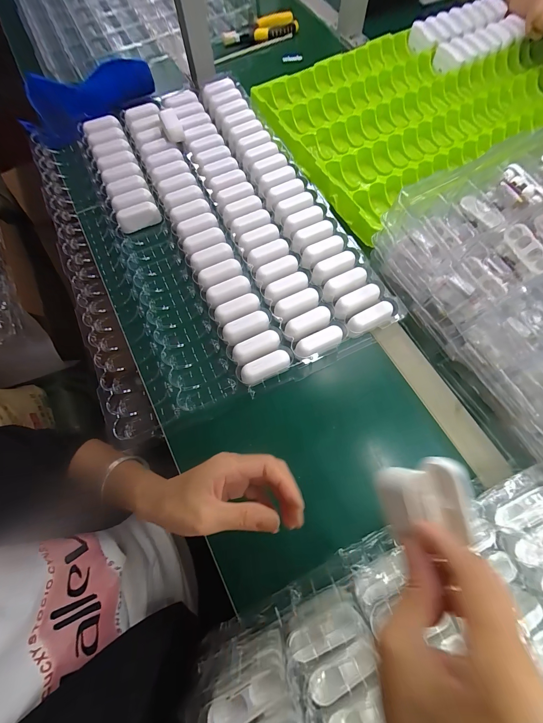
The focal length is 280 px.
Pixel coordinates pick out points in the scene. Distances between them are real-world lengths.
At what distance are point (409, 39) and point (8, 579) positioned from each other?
952 millimetres

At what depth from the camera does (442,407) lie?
0.35m

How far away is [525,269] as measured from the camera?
0.33 m

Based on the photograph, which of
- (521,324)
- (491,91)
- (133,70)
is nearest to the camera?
(521,324)

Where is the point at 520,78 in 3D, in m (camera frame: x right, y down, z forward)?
(0.443, -0.505, 0.493)

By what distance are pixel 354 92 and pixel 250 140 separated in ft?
0.76

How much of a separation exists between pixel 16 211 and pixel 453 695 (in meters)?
1.70

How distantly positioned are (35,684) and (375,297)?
43.7cm

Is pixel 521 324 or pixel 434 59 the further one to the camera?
pixel 434 59

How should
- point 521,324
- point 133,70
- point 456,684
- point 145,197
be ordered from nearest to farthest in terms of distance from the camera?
point 456,684, point 521,324, point 145,197, point 133,70

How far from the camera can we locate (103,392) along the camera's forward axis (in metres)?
0.33

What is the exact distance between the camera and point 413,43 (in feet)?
1.77

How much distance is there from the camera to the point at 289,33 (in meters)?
0.59

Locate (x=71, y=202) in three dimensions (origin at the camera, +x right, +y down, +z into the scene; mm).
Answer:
(-328, -260, 452)

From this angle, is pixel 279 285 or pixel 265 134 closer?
pixel 279 285

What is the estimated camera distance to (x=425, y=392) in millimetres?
362

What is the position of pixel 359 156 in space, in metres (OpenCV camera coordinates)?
(0.144, -0.336, 0.453)

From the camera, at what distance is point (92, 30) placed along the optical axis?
24.87 inches

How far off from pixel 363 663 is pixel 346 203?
1.766 ft

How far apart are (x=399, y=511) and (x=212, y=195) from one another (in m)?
0.46

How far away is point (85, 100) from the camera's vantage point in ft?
1.73

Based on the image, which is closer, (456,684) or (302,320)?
(456,684)

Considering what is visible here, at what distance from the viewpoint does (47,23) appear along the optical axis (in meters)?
0.65
